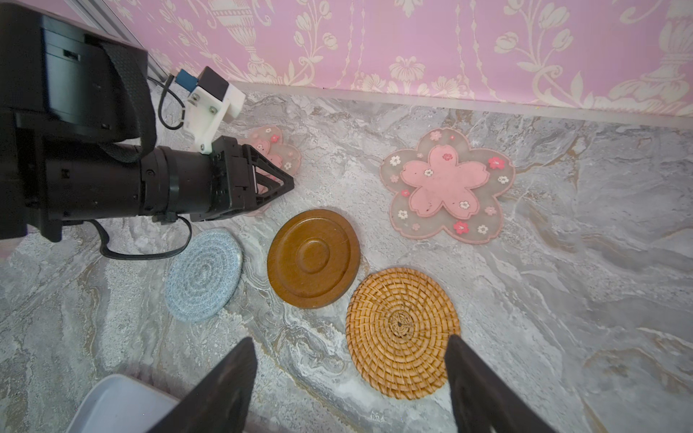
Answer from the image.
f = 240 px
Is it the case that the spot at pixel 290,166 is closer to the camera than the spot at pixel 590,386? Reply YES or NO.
NO.
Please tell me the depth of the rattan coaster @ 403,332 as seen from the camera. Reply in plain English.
Roughly 9.1 inches.
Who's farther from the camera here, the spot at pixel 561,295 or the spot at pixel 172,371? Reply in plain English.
Farther: the spot at pixel 172,371
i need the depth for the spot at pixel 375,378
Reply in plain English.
It's 8.6 inches away.
